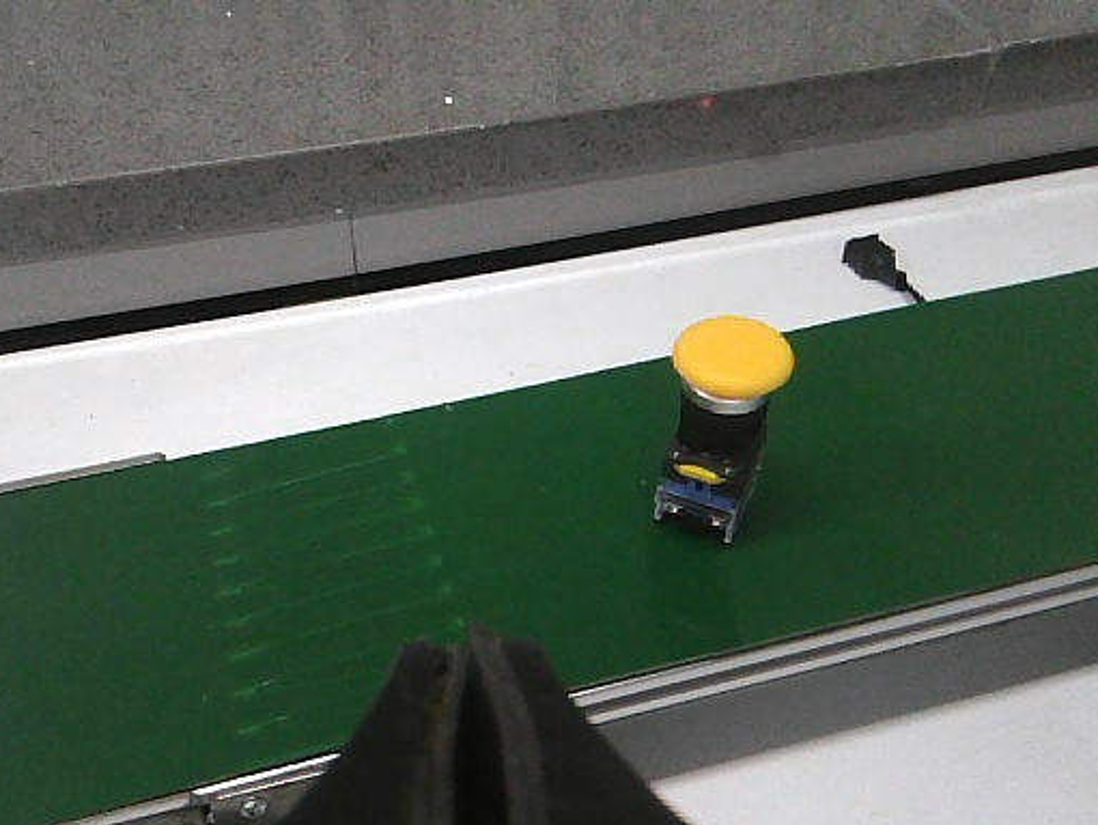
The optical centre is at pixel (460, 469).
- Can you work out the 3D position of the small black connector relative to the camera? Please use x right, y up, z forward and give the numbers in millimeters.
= (233, 118, 599)
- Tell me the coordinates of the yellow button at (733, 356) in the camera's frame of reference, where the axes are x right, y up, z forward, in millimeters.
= (82, 34, 317)
